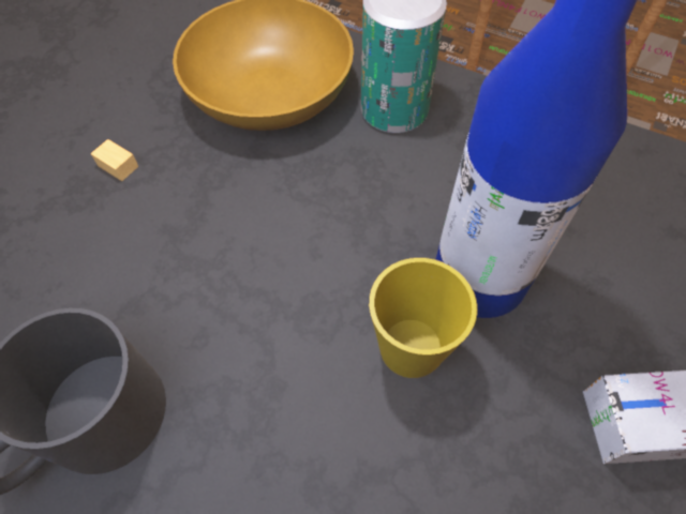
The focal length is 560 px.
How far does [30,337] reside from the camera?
0.354 m

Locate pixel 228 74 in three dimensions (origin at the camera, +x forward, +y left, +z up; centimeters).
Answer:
(56.6, 11.6, 18.5)

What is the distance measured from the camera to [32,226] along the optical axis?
481mm

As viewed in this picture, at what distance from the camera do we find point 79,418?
392 millimetres

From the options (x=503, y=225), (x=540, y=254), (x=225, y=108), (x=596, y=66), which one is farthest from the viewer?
(x=225, y=108)

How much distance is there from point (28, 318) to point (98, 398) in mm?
96

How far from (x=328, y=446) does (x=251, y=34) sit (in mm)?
416

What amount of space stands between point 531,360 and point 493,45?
4.744 ft

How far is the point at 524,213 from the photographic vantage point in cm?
31.4

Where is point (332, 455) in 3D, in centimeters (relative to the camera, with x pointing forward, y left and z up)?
(38.2, 0.7, -13.6)

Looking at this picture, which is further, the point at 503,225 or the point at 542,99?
the point at 503,225

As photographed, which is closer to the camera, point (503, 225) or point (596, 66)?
point (596, 66)

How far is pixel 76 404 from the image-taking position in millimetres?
397

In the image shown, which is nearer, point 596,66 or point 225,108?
point 596,66

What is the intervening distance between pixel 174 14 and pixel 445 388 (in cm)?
50.4

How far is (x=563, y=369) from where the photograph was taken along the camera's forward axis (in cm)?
41.1

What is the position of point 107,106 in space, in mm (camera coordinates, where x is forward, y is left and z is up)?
(553, 233, 149)

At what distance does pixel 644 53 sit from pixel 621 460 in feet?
5.261

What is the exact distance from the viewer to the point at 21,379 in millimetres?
363

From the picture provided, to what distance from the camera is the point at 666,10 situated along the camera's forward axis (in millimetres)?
1720

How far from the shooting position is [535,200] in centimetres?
30.3

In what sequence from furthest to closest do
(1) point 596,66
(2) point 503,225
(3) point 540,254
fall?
(3) point 540,254, (2) point 503,225, (1) point 596,66

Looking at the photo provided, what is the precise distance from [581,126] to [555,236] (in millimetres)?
95
